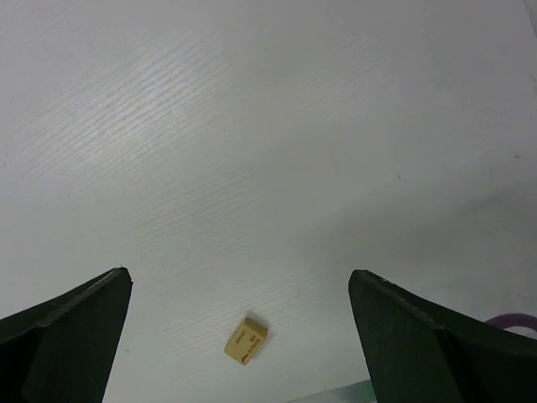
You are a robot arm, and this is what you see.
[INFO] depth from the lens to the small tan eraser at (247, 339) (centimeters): 29.3
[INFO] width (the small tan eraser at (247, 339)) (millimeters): 23
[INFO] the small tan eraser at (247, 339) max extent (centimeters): 3.5
